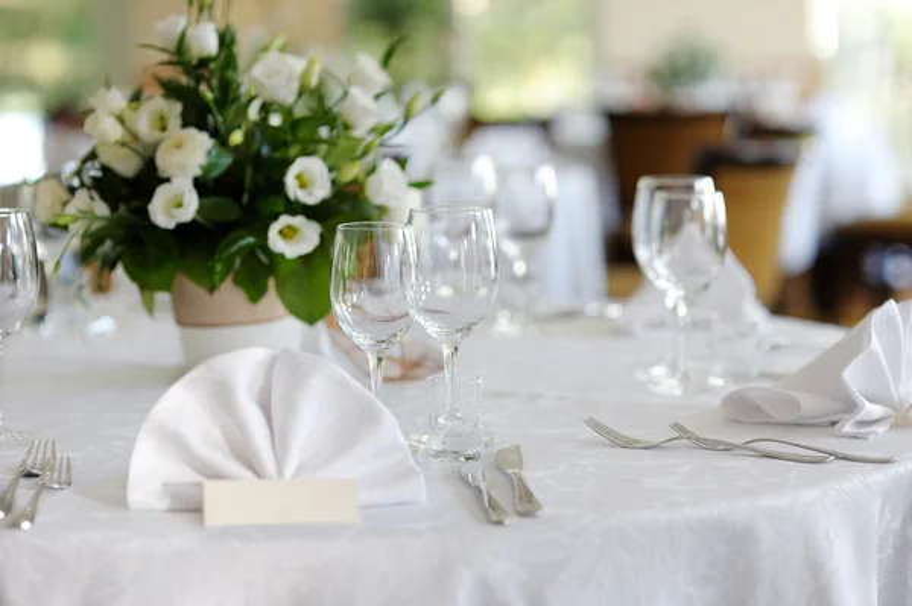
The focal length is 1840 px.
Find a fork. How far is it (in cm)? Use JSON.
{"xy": [715, 447], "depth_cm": 145.5}
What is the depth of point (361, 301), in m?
1.43
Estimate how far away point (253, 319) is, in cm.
173.9
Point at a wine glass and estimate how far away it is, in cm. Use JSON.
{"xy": [643, 199], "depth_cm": 175.3}
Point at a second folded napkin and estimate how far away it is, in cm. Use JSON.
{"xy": [269, 433], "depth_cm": 137.0}
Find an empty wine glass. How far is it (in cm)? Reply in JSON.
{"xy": [452, 280], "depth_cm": 143.8}
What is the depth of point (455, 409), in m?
1.48
